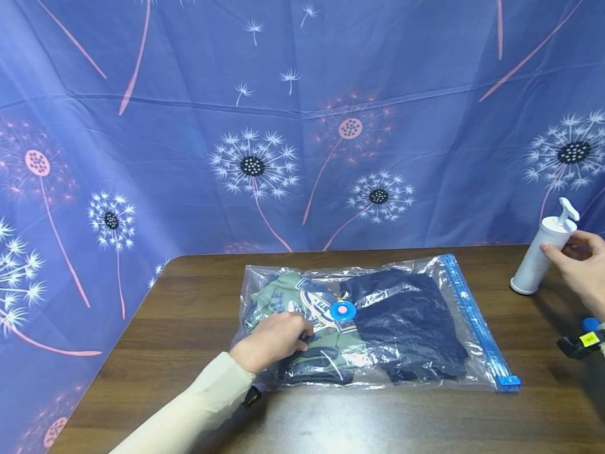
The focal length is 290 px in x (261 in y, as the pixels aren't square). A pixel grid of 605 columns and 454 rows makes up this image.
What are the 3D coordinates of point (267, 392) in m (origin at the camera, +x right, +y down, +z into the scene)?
(-0.057, 0.302, 0.483)

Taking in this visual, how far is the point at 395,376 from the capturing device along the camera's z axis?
0.484 metres

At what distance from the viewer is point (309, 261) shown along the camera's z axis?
0.749 metres

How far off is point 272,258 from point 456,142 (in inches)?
20.28

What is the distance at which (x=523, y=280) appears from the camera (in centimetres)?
57.3

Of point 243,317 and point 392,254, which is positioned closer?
point 243,317

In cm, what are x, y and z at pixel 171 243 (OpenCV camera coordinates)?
(-34.5, 4.9, 78.0)

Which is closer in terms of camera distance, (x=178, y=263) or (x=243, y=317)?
(x=243, y=317)

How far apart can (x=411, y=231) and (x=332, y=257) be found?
0.699 feet

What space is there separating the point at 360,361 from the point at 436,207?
1.314ft

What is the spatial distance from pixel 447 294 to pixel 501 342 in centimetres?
12.5

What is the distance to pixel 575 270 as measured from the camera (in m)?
0.447

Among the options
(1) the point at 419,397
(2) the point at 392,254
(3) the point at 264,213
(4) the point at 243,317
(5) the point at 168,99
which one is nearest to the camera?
(1) the point at 419,397

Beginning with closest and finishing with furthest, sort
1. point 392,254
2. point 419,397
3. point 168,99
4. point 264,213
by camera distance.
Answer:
point 419,397
point 168,99
point 264,213
point 392,254

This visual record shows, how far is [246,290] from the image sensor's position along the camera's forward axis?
661 mm

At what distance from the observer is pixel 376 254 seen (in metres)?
0.769

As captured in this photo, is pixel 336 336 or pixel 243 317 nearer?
pixel 336 336

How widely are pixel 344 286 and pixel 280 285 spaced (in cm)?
14.4

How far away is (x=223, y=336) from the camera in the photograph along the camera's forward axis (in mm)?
600

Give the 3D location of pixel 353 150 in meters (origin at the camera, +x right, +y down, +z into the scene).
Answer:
(0.098, -0.164, 0.561)

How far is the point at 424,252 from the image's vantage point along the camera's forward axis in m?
0.756

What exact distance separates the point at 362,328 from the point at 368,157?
1.200 feet

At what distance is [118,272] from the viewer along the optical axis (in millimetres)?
616
